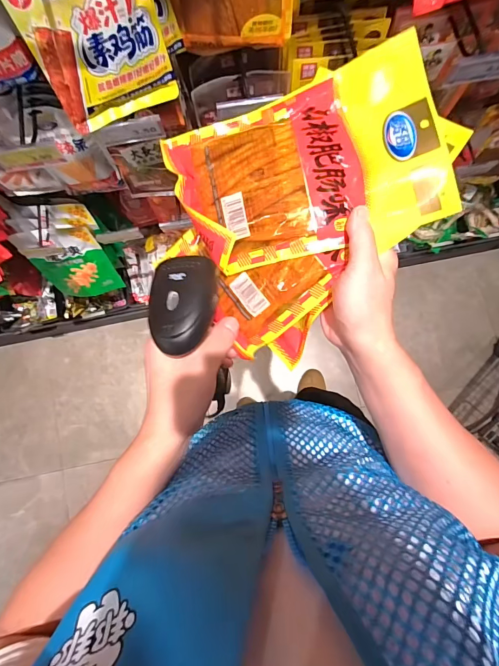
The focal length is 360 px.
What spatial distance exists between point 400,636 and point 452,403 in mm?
1532

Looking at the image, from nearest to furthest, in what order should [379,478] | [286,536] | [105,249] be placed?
[286,536] → [379,478] → [105,249]

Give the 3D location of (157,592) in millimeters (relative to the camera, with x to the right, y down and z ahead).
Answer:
(-56, 157, 220)

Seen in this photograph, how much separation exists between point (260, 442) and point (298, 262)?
0.597ft

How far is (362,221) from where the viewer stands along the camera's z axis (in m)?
0.322

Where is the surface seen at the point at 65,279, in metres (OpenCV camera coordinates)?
(-0.543, -0.157, 1.073)

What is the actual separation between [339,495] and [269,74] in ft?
2.171

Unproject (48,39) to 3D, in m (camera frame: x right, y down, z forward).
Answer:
(-0.241, -0.350, 0.434)

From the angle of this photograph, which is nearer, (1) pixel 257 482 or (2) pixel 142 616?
(2) pixel 142 616

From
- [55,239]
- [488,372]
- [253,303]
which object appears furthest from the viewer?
[488,372]

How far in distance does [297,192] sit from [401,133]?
0.103 meters

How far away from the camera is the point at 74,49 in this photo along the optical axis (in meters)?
0.451

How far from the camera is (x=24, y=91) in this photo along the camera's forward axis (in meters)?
0.603

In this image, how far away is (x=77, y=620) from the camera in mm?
229

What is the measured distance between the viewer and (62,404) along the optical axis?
1489 mm

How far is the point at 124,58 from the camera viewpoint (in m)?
0.475

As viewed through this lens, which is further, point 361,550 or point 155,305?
point 155,305

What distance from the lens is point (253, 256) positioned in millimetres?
354

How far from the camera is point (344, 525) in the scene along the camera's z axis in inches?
9.08

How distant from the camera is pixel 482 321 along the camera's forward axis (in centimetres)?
150.2

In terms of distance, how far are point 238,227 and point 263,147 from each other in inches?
3.15

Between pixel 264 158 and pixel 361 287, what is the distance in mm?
156
